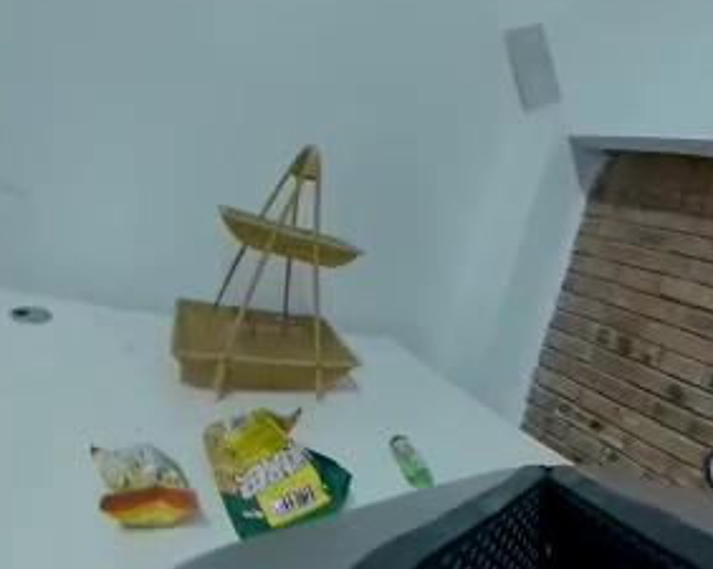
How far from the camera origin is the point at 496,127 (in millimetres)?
954

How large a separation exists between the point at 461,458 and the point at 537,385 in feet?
2.15

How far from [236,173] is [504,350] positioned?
0.76 m

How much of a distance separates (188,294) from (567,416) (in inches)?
37.23

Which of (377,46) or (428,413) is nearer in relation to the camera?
(428,413)

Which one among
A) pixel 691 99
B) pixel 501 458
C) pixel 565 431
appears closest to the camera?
pixel 501 458

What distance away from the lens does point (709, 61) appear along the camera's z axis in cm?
52.0

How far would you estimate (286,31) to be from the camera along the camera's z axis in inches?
29.00

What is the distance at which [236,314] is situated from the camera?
2.361 ft

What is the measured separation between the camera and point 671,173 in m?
0.71

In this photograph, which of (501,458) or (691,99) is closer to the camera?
(501,458)

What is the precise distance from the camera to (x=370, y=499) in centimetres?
38.0

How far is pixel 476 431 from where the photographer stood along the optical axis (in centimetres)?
56.2

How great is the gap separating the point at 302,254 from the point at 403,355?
404 millimetres

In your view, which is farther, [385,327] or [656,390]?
[385,327]

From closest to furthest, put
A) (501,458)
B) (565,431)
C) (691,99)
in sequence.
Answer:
(501,458) < (691,99) < (565,431)

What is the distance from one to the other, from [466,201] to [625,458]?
2.601 ft

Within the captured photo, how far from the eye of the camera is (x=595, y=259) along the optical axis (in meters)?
0.89

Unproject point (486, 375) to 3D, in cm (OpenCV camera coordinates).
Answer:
(33.2, 24.9, 97.5)

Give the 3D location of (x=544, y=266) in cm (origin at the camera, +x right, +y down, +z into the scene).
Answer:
(50.2, -5.1, 95.8)

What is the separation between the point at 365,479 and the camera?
41.5cm

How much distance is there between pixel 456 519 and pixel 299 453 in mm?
337

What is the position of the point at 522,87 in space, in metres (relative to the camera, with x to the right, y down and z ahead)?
(0.417, -0.567, 0.935)
